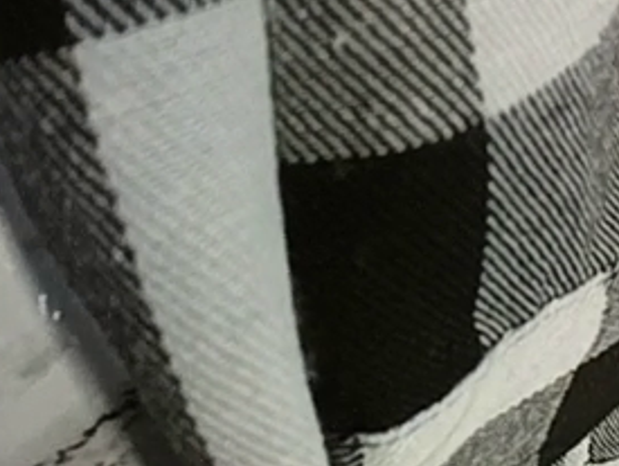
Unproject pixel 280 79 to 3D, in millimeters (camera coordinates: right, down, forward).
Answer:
(-2, -12, 58)

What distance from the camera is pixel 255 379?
2.42 inches

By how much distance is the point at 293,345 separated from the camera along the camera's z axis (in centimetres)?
6.3

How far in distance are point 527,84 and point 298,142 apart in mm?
23

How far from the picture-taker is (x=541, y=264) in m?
0.08

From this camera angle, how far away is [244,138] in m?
0.06

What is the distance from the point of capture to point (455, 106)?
6.3 cm

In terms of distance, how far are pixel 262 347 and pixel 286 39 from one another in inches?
0.96

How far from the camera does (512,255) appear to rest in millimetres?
73

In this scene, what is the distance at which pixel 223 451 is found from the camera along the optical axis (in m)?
0.06

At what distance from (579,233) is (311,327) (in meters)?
0.03

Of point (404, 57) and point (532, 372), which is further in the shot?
point (532, 372)

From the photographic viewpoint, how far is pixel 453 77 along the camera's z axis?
6.2 cm

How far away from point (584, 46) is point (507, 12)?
0.01 metres

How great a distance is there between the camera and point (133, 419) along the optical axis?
0.246 feet

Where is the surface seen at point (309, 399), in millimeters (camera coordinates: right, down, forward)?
(0, 15, 67)

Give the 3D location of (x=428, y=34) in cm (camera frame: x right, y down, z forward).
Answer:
(1.0, -1.6, 5.9)

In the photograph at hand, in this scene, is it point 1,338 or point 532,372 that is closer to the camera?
point 1,338

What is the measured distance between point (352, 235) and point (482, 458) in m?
0.04

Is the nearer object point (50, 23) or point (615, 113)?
point (50, 23)
